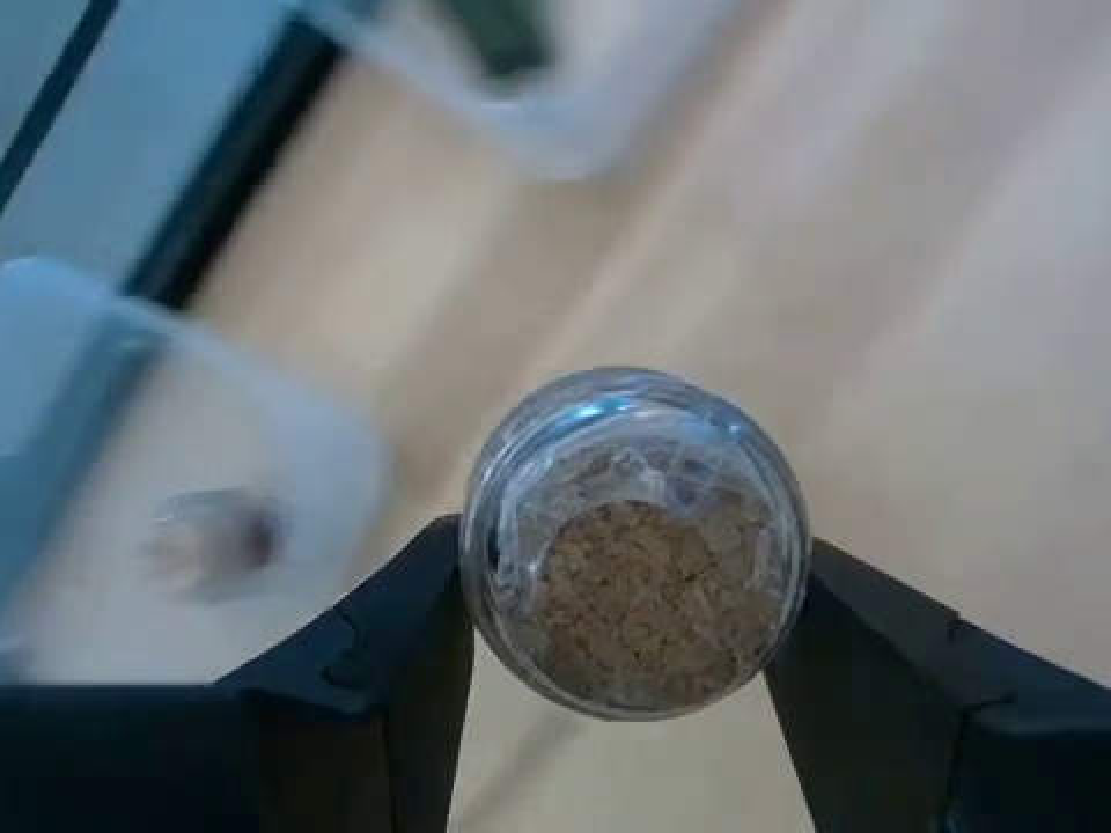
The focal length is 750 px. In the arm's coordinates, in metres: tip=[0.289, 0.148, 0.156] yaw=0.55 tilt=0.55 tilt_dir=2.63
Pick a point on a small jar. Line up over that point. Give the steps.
Small jar: at (211, 537)
Spot straight below the gripper: (594, 555)
Error right in the picture ≈ -0.161 m
Error up in the picture ≈ 0.000 m
Picture right, in the arm's axes = (cos(yaw), sin(yaw)) = (cos(0.55), sin(0.55)) = (0.853, 0.523)
Picture up, in the arm's axes = (-sin(yaw), cos(yaw)) = (-0.523, 0.853)
Move = error right · picture right + error up · picture up = -0.161 · (0.853, 0.523) + 0.000 · (-0.523, 0.853) = (-0.137, -0.084) m
Target = tip + move = (0.289, 0.148) + (-0.137, -0.084) = (0.152, 0.064) m
Length of the move = √((-0.137)² + (-0.084)²) = 0.161 m
Lined up to begin with (within 0.02 m)? 0.161 ≥ 0.02, so no
